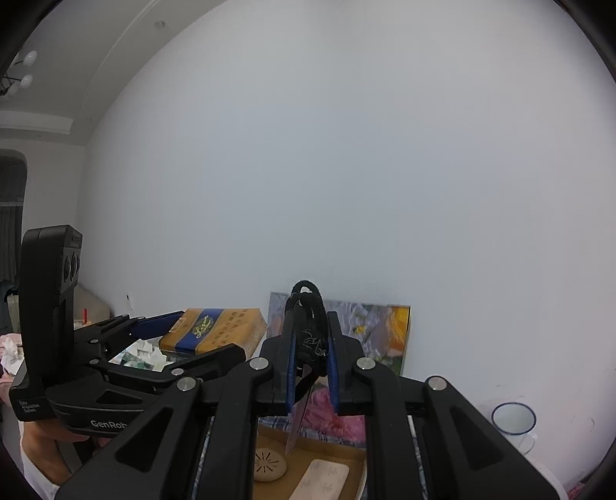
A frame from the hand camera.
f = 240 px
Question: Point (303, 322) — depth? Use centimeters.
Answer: 11 centimeters.

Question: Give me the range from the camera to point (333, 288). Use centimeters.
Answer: 47 centimeters.

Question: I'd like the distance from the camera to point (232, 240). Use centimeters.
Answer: 57 centimeters.

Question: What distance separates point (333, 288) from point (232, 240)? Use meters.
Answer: 0.28 meters.

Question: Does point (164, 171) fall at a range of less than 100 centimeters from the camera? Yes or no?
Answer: Yes.

